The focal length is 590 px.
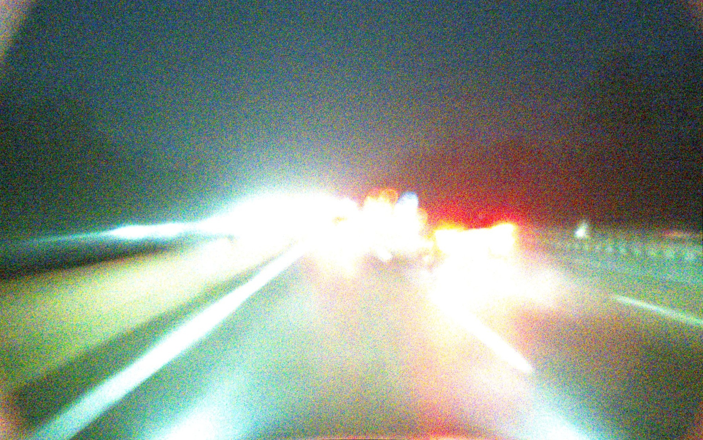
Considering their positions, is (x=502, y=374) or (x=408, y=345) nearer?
(x=502, y=374)

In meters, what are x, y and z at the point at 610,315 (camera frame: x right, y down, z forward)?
(4.11, 1.53, 9.59)

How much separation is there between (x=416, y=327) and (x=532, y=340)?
1.64 m

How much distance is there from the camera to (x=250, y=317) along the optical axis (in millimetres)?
9275

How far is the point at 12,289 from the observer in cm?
562

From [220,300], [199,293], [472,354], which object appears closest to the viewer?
[472,354]

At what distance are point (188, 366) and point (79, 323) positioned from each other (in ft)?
5.30

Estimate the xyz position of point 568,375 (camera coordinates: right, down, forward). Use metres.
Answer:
(2.11, 1.51, 5.90)

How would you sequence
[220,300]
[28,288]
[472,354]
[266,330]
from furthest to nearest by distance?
[220,300]
[266,330]
[472,354]
[28,288]

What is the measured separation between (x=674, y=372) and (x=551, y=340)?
1.72 metres

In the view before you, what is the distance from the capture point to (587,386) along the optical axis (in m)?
5.58

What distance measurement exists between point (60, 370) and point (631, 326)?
7.41 meters

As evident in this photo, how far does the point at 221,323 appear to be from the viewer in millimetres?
9060

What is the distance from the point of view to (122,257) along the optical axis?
32.2ft

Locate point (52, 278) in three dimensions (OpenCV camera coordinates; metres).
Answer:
(-3.30, 0.64, 6.40)

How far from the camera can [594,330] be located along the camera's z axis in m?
8.26

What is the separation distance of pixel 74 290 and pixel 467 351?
4.66m

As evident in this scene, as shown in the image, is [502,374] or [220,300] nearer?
[502,374]

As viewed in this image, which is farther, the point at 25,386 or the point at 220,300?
the point at 220,300

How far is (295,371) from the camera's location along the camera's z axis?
243 inches

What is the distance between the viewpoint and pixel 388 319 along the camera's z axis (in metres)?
9.22

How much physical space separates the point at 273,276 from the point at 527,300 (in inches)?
275

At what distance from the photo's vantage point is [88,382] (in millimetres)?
5458
